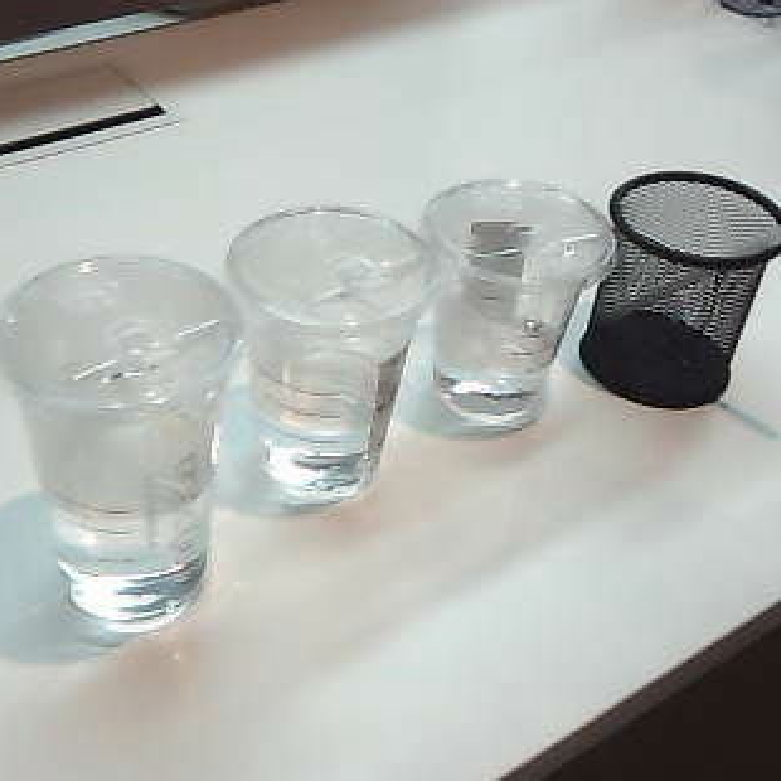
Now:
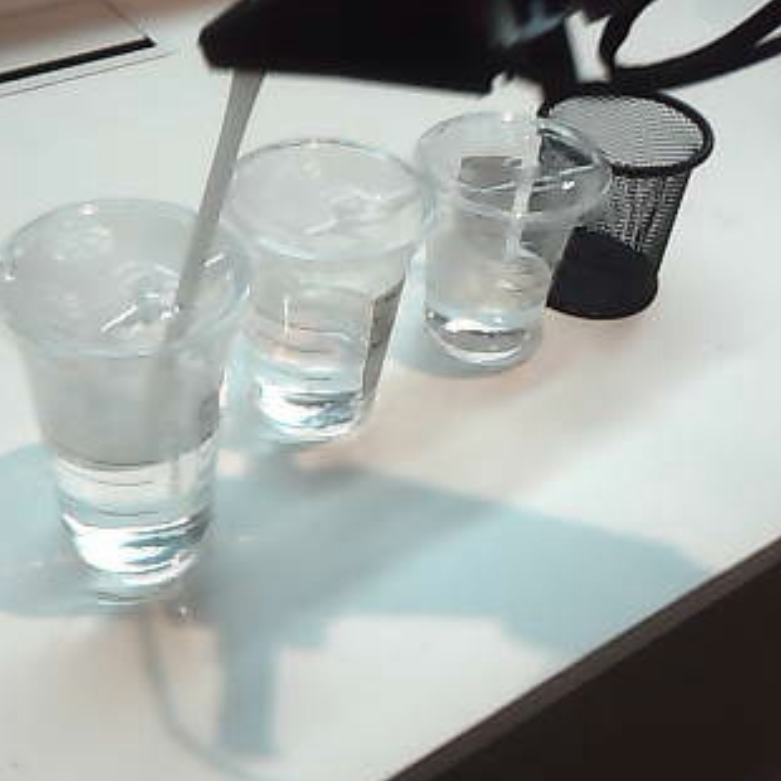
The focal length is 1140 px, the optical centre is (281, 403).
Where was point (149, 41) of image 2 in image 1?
[159, 109]
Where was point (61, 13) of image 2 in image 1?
[73, 82]
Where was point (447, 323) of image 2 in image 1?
[454, 386]
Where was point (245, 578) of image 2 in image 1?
[251, 639]
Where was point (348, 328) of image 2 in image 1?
[354, 391]
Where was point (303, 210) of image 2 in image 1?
[307, 276]
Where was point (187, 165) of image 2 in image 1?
[195, 228]
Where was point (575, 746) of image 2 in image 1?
out of view
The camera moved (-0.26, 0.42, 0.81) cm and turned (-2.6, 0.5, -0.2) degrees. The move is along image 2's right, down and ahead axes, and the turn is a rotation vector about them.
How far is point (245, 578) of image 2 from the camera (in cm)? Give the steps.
Same point in image 1: (251, 639)
Lens distortion: small
With the camera's turn undone = (251, 639) rotated by (2.6, -0.5, 0.2) degrees = (241, 585)
Shift in y = 585 - 578 = 7 px, too small to triangulate
Estimated depth ~ 50.1 cm
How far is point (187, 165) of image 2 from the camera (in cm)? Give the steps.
Same point in image 1: (195, 228)
Lens distortion: small
With the camera's turn undone = (195, 228) rotated by (2.6, -0.5, 0.2) degrees = (185, 174)
Shift in y = 174 - 165 = 9 px, too small to triangulate
Estimated depth ~ 74.2 cm
